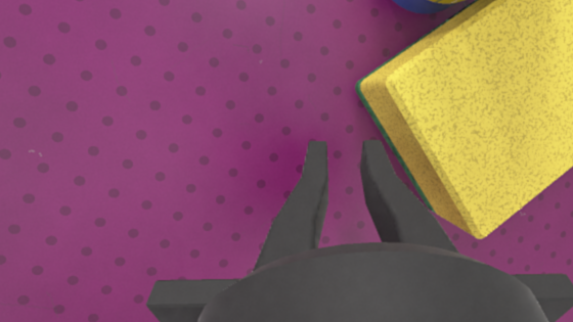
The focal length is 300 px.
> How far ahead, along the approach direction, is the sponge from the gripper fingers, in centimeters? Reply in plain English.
1.5 cm forward.
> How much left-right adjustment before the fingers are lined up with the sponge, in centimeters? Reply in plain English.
Something like 6.5 cm to the right.
